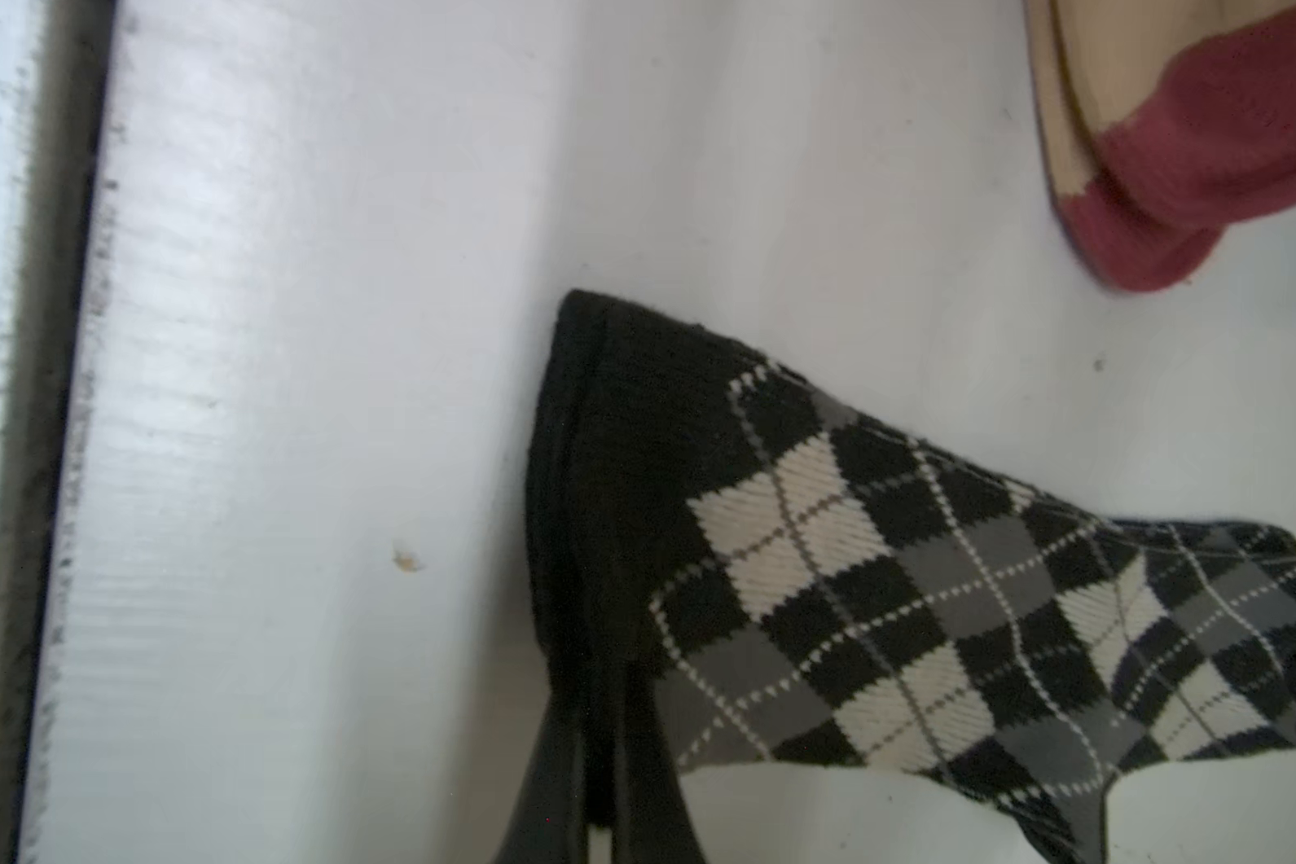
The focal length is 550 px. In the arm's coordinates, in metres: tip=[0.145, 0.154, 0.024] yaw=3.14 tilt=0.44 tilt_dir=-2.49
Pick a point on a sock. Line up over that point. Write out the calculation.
Sock: pixel (856, 601)
Going straight down, the gripper lands at: (558, 637)
Offset right in the image: about 0.067 m
Offset up in the image: about -0.001 m
Image right, in the arm's axes = (cos(yaw), sin(yaw)) = (cos(3.14), sin(3.14)) = (-1.000, 0.002)
Image up, in the arm's axes = (-sin(yaw), cos(yaw)) = (-0.002, -1.000)
Move = offset right * image right + offset up * image up = 0.067 * (-1.000, 0.002) + (-0.001) * (-0.002, -1.000) = (-0.067, 0.001) m
New position = tip + move = (0.145, 0.154) + (-0.067, 0.001) = (0.078, 0.155) m
Length of the move = sqrt((-0.067)^2 + 0.001^2) = 0.067 m
Lined up before the move (within 0.02 m)? 0.067 >= 0.02, so no
